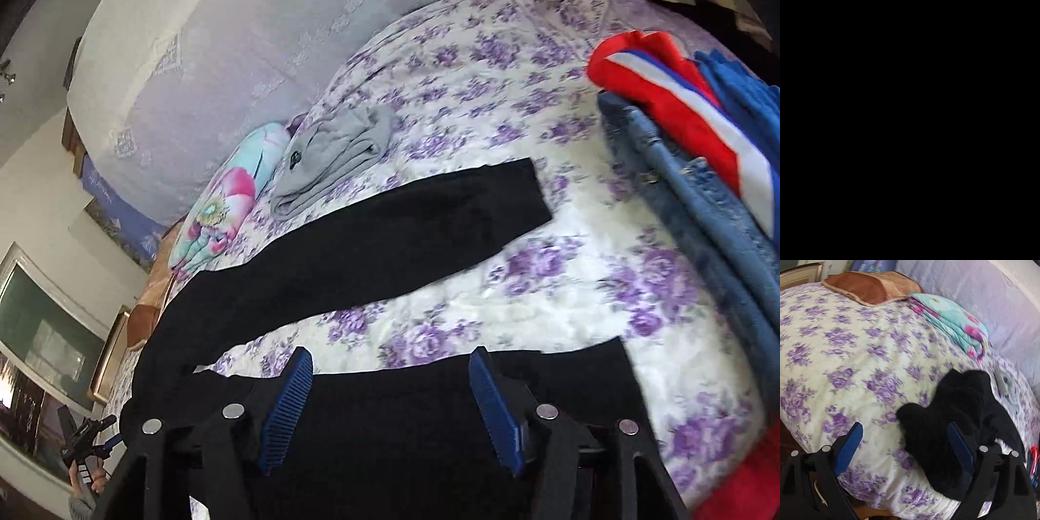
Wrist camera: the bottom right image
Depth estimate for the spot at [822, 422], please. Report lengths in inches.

4.9 inches

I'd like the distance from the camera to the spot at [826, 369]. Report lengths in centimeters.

16.0 centimeters

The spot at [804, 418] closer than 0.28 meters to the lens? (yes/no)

Yes

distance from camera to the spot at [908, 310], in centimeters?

44.7 centimeters

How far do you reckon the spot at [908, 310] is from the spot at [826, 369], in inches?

17.3 inches

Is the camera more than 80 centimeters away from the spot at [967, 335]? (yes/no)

No

